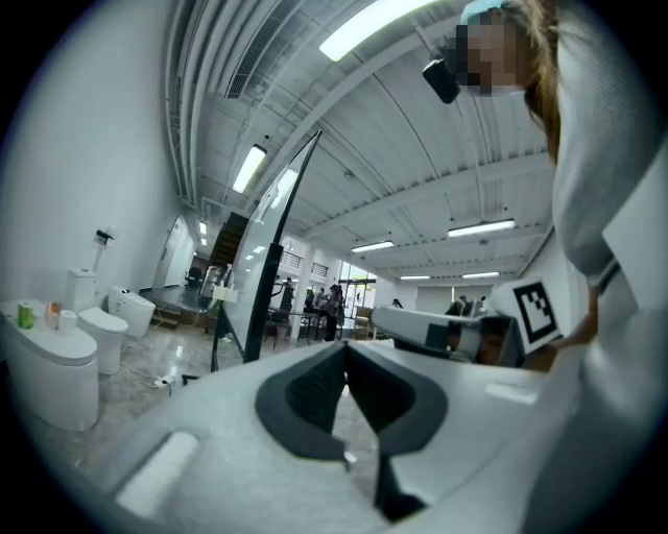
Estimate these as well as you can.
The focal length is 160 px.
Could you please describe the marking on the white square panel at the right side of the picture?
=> It has a black and white blocky square pattern, like a fiducial marker.
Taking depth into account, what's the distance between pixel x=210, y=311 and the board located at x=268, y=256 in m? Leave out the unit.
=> 3.45
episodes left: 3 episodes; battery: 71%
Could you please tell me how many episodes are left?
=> There are 3 episodes left.
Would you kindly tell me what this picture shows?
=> A fisheye view past dark gripper jaws shows a bright indoor space with white toilets along the left wall, a dark-framed glass panel, people in the background, and a person close by on the right next to a device with a black and white marker.
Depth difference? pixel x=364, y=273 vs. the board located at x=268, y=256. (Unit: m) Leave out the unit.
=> 4.18
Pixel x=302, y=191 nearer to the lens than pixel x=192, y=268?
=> Yep
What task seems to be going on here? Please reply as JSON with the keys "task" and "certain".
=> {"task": "a person appears to be handling a gripper device near a white toilet", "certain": false}
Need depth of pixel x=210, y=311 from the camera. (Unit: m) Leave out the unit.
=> 2.63
